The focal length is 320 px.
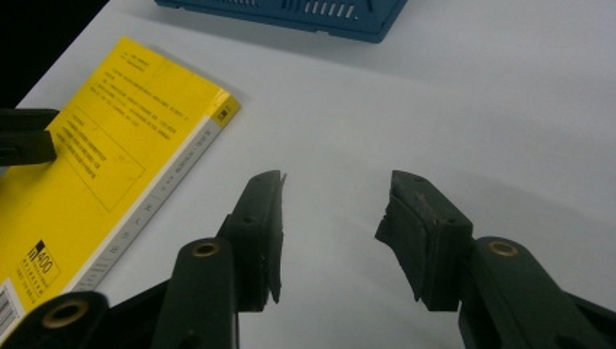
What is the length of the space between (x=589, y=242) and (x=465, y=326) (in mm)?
86

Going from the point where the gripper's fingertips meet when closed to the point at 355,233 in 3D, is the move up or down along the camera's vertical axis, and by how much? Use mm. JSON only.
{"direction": "down", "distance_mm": 21}

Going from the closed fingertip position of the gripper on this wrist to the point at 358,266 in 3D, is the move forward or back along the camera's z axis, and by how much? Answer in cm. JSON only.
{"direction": "forward", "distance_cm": 3.1}

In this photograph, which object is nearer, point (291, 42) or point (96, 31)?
point (291, 42)

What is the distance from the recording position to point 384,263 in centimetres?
14.0

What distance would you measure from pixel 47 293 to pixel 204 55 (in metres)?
0.191

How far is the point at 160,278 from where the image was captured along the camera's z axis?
179 millimetres

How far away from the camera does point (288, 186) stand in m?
0.174

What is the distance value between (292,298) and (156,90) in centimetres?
17.3

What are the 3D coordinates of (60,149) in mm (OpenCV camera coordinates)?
(-188, -20, 238)

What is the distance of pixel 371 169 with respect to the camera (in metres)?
0.161

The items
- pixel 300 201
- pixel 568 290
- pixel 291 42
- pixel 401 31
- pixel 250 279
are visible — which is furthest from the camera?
pixel 291 42

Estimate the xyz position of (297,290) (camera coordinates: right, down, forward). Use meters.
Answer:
(-0.005, 0.054, 0.149)

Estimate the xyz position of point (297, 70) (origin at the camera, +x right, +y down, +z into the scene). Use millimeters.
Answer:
(-7, -69, 208)

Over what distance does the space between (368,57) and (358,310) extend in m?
0.142

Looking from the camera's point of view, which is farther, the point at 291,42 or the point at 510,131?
the point at 291,42

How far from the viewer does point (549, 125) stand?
13.9 centimetres

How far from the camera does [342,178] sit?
164 millimetres

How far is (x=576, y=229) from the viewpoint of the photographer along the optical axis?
0.121 m

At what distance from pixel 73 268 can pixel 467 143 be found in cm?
23.0

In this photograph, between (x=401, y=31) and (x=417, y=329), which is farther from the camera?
(x=401, y=31)

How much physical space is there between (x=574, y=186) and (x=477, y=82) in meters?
0.065

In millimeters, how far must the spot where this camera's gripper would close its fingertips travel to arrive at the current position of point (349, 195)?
49

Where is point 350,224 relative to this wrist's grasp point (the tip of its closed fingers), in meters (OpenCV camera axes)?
(0.012, 0.017, 0.040)

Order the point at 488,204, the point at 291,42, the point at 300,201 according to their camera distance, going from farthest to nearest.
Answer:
the point at 291,42 → the point at 300,201 → the point at 488,204

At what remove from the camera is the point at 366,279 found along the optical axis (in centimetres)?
14.0

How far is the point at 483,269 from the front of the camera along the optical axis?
6.3 centimetres
